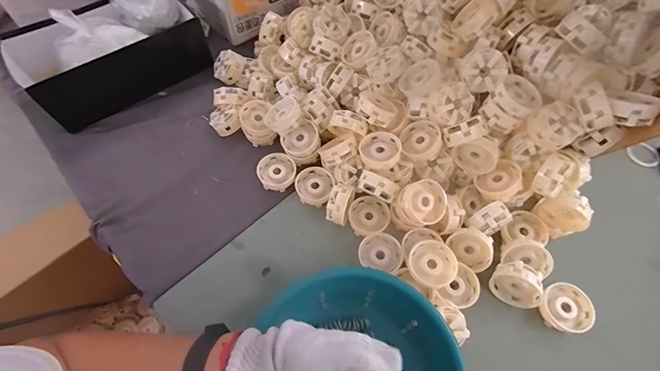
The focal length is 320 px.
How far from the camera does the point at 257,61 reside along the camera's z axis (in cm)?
70.3

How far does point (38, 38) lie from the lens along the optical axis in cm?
65.0

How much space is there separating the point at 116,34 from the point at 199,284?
487mm

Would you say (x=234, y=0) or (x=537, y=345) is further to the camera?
(x=234, y=0)

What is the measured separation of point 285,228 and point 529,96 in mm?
452

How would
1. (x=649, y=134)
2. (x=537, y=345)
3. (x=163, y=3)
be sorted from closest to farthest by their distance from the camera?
(x=649, y=134), (x=537, y=345), (x=163, y=3)

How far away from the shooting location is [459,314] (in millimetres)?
450

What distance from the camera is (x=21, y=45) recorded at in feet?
2.117

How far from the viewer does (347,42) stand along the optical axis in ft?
2.008

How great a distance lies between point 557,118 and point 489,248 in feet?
0.699

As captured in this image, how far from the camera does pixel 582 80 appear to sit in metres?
0.463

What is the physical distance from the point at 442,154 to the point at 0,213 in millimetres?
2254

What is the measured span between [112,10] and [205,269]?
61.0cm

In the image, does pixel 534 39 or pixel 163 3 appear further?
pixel 163 3

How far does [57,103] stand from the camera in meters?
0.607

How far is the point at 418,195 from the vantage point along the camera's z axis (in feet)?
1.642

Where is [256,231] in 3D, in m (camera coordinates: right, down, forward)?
(-0.125, 0.078, 0.550)

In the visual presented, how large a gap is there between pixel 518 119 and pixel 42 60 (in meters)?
0.883

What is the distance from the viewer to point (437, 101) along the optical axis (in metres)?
0.494

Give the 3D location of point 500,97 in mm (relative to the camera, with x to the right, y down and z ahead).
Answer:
(260, -134, 493)

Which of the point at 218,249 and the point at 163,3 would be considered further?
the point at 163,3

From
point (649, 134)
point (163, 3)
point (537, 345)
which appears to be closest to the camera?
point (649, 134)

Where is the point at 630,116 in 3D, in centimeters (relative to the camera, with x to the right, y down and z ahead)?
(40.3, -9.3, 43.5)
